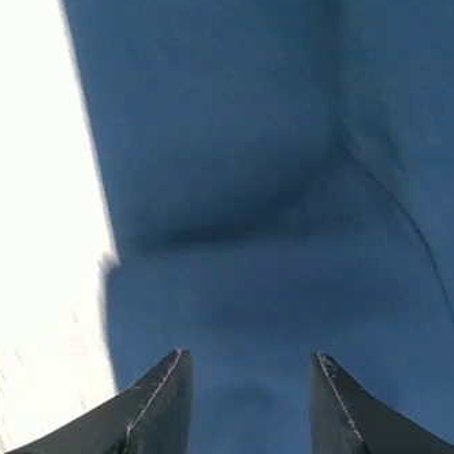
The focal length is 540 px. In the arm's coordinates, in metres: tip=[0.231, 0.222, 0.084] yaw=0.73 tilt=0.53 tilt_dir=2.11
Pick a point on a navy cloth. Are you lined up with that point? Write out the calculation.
Navy cloth: pixel (417, 177)
Where the gripper would land: (231, 286)
Error right in the picture ≈ 0.069 m
Error up in the picture ≈ 0.043 m
Picture right, in the arm's axes = (cos(yaw), sin(yaw)) = (cos(0.73), sin(0.73)) = (0.745, 0.667)
Picture up, in the arm's axes = (-sin(yaw), cos(yaw)) = (-0.667, 0.745)
Move = error right · picture right + error up · picture up = 0.069 · (0.745, 0.667) + 0.043 · (-0.667, 0.745) = (0.023, 0.078) m
Goal = tip + move = (0.231, 0.222) + (0.023, 0.078) = (0.254, 0.300) m
Length of the move = √(0.023² + 0.078²) = 0.081 m
Lined up (within 0.02 m)? 0.081 ≥ 0.02, so no
